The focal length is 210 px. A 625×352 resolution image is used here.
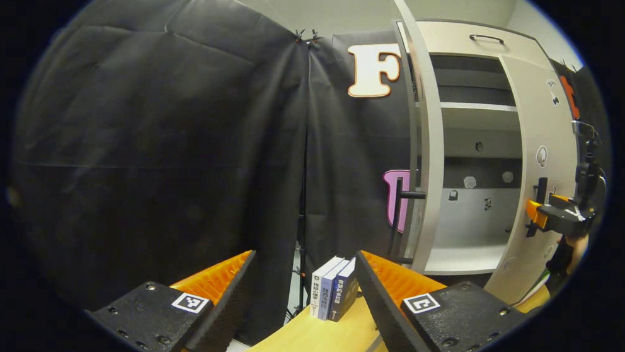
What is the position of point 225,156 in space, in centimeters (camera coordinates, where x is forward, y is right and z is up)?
(47.8, -22.3, 5.6)

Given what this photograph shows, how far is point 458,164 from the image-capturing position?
1.783ft

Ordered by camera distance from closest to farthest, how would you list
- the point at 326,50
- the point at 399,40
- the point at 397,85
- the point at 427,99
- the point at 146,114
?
1. the point at 427,99
2. the point at 146,114
3. the point at 399,40
4. the point at 397,85
5. the point at 326,50

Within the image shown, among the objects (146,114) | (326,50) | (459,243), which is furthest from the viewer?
(326,50)

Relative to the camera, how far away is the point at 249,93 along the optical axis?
1.697 feet

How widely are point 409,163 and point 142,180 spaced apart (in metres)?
0.79

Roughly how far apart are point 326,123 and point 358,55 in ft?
1.22

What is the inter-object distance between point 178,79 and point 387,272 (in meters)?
0.51

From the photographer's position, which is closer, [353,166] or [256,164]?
[256,164]

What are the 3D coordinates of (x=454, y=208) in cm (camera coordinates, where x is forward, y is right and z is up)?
(54.8, 47.7, -13.1)

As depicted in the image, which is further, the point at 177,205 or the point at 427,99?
the point at 177,205

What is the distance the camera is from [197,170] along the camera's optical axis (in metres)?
0.41

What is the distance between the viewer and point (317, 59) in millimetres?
785

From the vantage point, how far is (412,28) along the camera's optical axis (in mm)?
156

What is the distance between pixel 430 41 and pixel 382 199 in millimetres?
633

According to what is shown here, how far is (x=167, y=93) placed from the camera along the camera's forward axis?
0.31 meters

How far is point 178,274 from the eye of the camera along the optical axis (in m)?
0.36

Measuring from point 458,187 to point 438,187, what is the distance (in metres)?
0.53

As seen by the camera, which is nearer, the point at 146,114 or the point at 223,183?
the point at 146,114

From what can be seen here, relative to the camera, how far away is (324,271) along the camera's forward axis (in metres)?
0.58

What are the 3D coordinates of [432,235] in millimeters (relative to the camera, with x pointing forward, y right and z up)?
(167, 120, -69)

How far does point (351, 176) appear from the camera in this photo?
0.78m

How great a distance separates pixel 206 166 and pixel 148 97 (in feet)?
0.76
